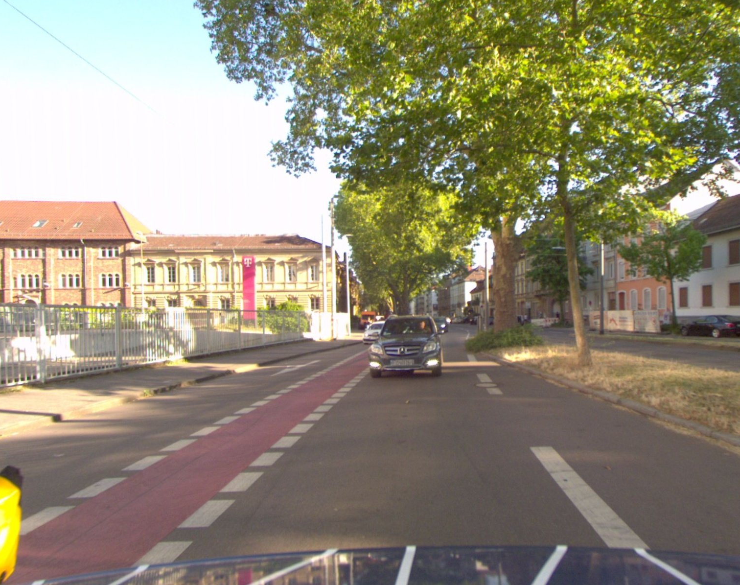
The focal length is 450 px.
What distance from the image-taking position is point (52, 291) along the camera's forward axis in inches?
2260

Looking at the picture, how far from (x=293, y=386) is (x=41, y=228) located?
60.9 metres

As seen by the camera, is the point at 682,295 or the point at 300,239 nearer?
the point at 682,295

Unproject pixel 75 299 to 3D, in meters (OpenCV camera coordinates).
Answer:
(-35.07, 1.17, 57.45)

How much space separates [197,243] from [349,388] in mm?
53759

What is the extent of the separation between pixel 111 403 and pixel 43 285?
5866cm

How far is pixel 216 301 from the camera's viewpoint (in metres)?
57.1

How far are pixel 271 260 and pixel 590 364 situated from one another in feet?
165

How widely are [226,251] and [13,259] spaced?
24577 mm

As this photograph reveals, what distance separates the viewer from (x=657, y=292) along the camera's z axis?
135 ft

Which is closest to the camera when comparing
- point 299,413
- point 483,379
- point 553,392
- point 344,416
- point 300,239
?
point 344,416

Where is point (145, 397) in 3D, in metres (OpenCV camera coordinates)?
(-4.95, 2.38, 10.36)

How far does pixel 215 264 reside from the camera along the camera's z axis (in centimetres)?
5744

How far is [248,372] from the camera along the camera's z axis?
50.8ft

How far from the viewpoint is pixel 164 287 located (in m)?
57.5

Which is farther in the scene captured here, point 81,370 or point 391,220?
point 391,220

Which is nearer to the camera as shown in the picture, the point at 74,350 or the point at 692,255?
the point at 74,350

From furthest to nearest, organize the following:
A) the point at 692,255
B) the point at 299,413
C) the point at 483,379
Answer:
the point at 692,255
the point at 483,379
the point at 299,413

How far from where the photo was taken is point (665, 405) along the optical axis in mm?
6391

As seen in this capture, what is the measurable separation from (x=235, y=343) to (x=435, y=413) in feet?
48.7

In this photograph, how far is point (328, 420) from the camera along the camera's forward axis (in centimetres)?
727

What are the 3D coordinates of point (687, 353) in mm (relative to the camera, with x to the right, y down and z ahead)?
(12820, 2468, 16653)

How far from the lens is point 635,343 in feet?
73.8
